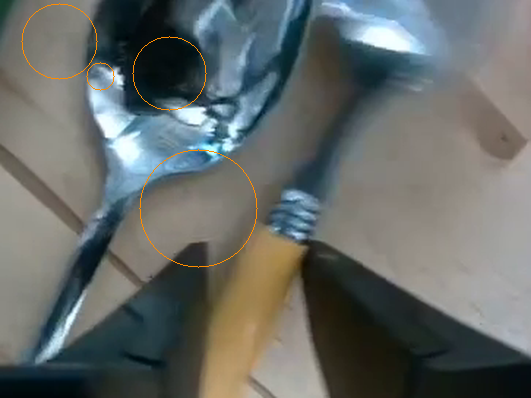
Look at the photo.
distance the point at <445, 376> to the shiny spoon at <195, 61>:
2.6 in.
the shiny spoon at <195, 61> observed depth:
3.5 in.
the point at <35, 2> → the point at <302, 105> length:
2.3 in.
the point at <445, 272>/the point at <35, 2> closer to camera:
The point at <35, 2>.
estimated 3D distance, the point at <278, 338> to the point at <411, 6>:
2.9 in.
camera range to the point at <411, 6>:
3.8 in.
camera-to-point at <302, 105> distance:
4.0 in.
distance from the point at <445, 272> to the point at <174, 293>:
2.7 in.
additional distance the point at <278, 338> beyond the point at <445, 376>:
2.0 in.
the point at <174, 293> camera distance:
3.1 in.
